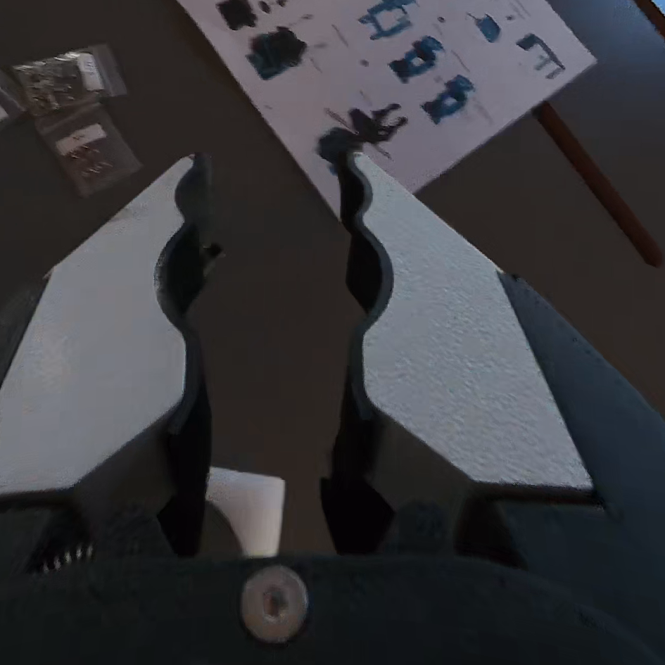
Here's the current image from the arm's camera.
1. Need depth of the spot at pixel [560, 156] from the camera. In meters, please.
0.439 meters.
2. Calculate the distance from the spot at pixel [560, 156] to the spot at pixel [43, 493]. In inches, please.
18.0 inches.
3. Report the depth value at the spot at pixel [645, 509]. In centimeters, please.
7.0 centimeters.
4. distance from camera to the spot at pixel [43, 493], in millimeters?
66 millimeters.
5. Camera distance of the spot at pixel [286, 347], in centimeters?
35.3 centimeters.
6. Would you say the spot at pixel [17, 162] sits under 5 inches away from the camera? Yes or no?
No.
